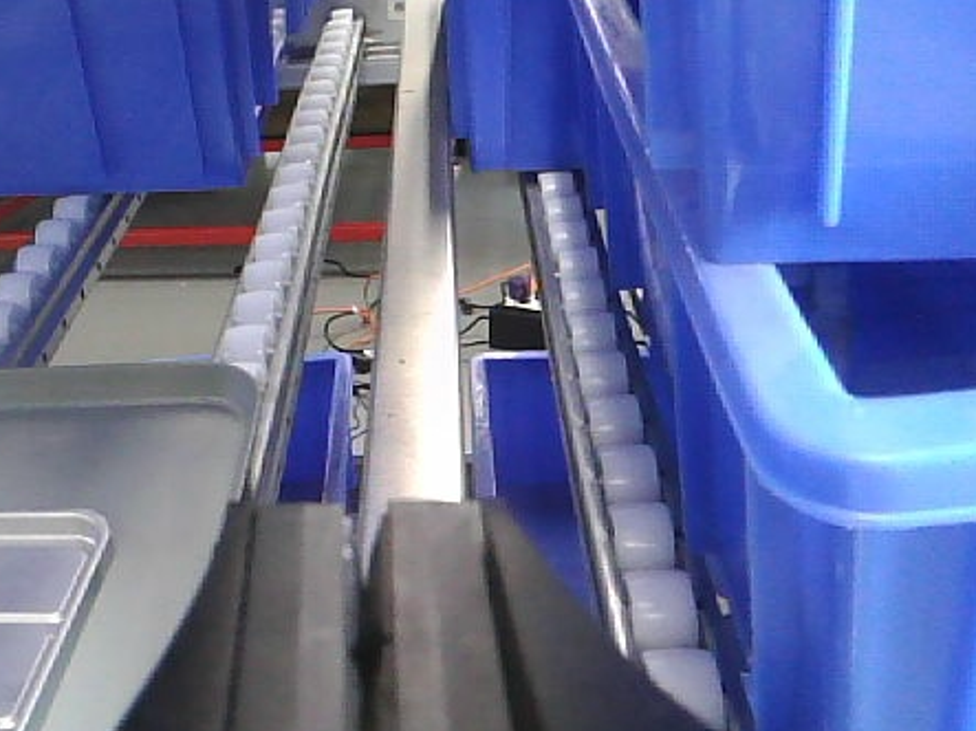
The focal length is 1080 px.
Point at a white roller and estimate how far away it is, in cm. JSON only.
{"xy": [657, 591], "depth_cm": 40.3}
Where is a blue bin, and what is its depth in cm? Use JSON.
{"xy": [31, 18], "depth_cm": 64.9}
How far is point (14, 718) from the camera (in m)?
0.326
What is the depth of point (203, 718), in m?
0.080
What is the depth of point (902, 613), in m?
0.223
